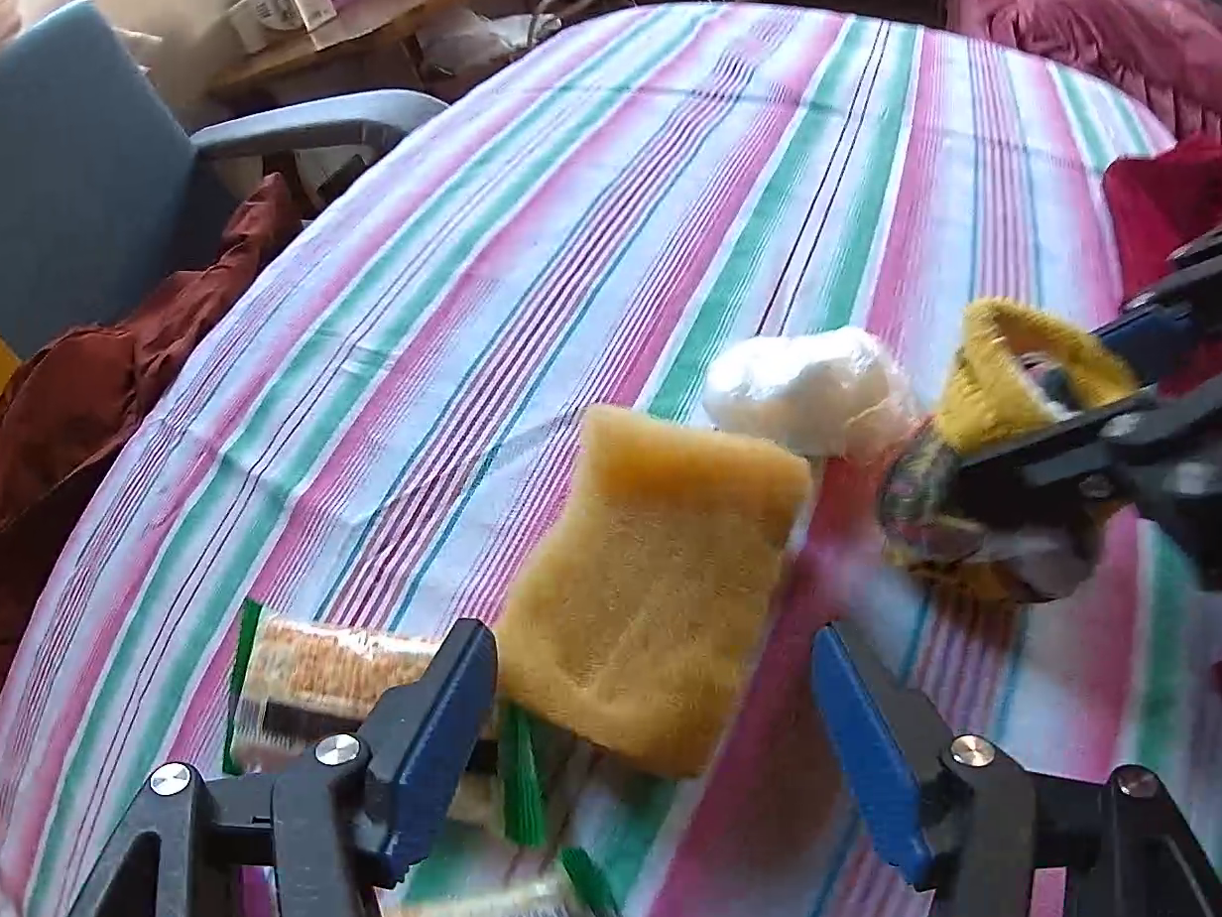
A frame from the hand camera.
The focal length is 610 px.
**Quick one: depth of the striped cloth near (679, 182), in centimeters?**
Approximately 28.8 cm.

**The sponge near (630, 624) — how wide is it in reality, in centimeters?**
Maybe 5.2 cm.

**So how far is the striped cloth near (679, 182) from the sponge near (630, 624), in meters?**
About 0.240 m, straight-line.

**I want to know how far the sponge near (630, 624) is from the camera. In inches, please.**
Roughly 5.0 in from the viewpoint.

